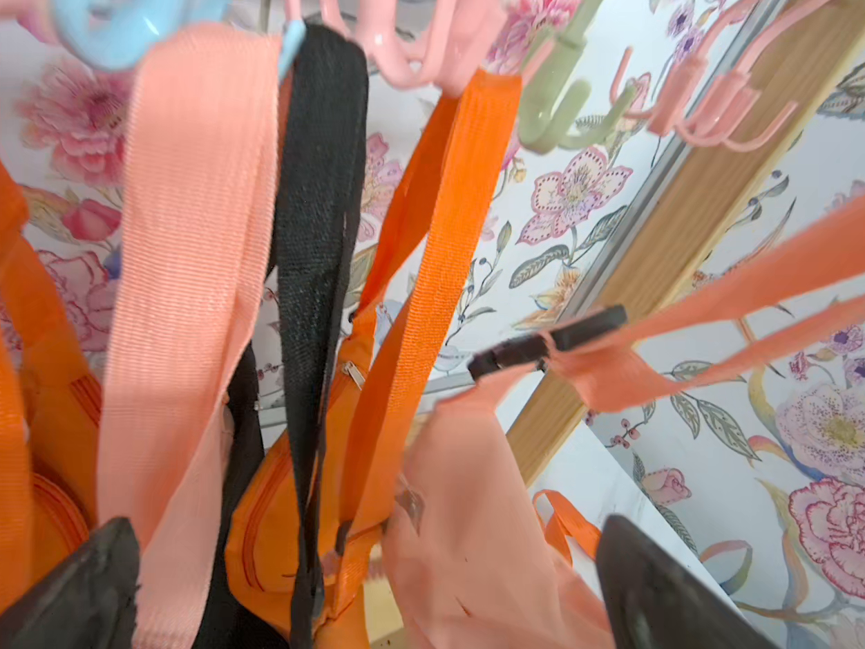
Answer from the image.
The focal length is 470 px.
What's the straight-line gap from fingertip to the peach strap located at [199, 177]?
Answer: approx. 0.096 metres
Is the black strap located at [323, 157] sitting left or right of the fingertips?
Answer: left
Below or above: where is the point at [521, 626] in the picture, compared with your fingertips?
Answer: below
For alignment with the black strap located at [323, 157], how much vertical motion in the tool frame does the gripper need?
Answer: up: 0.055 metres
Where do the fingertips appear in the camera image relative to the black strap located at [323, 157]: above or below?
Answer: below
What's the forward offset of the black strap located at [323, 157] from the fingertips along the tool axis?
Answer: approx. 0.084 metres
